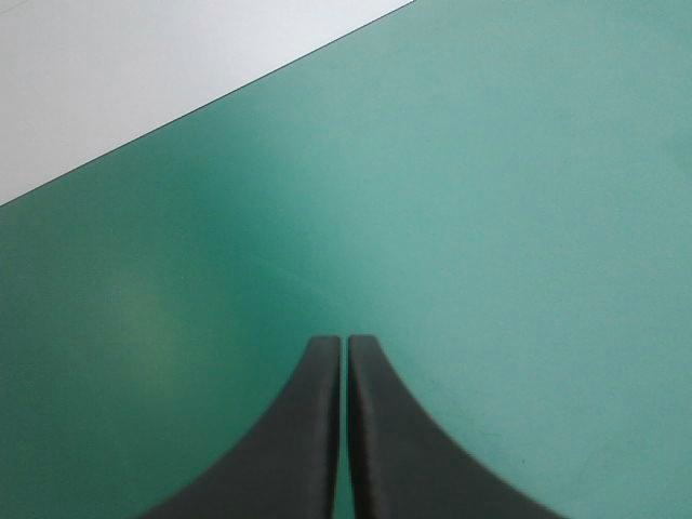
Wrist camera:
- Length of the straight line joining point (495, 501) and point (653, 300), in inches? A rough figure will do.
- Estimated: 17 inches.
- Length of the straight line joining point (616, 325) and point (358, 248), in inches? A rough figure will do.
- Estimated: 9 inches.
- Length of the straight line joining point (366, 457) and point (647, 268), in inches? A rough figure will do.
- Estimated: 17 inches.
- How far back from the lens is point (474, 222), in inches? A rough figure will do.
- About 19 inches.
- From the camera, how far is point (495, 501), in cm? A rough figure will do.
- Point (495, 501) sits about 6 centimetres away.
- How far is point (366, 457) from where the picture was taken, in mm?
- It's 76 millimetres away.
